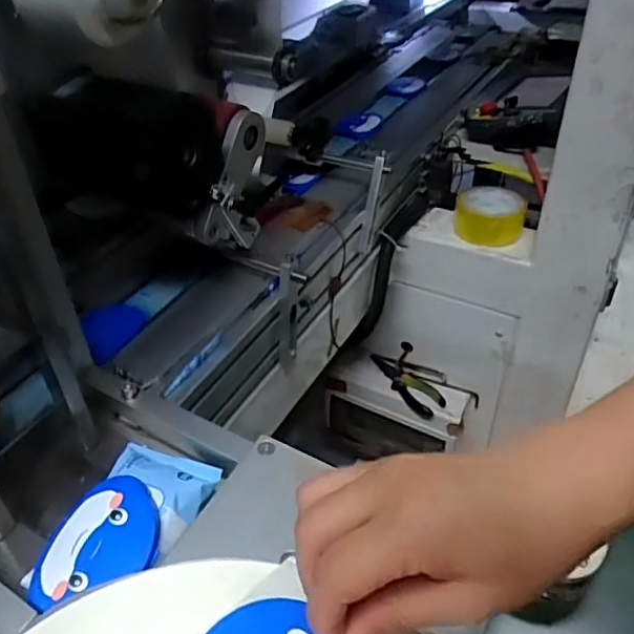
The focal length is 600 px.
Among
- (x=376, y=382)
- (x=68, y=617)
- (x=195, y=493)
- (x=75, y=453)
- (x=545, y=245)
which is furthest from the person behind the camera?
(x=376, y=382)

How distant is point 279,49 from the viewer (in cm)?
64.2

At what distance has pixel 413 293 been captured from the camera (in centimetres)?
97.0

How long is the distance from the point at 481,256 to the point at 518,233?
0.066m

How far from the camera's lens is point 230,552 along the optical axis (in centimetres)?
39.6

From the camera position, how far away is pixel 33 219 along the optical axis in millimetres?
421

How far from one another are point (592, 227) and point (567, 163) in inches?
3.57

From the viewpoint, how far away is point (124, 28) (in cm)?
42.1

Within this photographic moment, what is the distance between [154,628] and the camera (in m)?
0.278

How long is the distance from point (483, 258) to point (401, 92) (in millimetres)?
397

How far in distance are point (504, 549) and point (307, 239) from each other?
0.529 metres

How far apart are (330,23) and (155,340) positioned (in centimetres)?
108.5

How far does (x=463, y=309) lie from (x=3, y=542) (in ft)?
2.315

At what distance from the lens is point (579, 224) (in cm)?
77.1

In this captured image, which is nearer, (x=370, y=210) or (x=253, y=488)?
(x=253, y=488)

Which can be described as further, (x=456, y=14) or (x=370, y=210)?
(x=456, y=14)

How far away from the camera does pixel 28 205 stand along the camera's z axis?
1.361 ft

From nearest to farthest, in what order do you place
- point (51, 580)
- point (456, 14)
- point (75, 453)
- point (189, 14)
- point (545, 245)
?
point (51, 580) < point (75, 453) < point (189, 14) < point (545, 245) < point (456, 14)

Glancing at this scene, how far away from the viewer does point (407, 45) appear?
1320 mm

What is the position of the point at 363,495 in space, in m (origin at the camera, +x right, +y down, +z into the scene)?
(0.019, 0.073, 0.253)

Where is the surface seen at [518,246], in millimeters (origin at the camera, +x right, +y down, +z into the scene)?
(284, -101, 861)

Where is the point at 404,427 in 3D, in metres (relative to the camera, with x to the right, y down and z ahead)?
(0.150, 0.190, 1.057)

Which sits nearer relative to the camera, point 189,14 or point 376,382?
point 189,14
